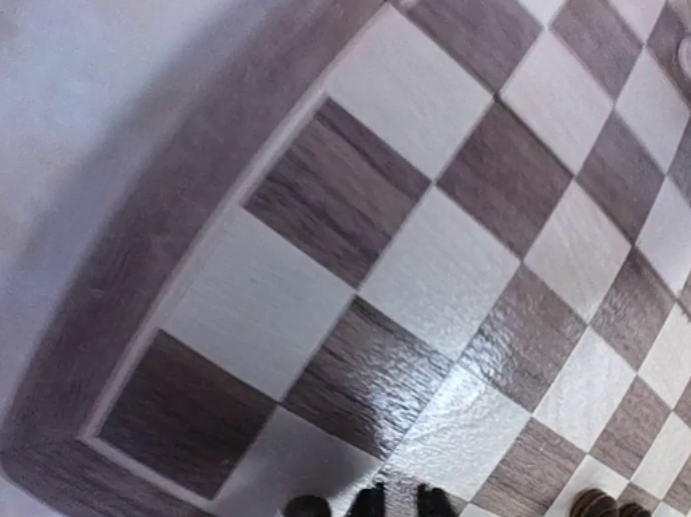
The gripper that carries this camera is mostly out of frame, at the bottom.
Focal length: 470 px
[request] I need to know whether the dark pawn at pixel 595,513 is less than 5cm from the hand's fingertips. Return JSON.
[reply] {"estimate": false}
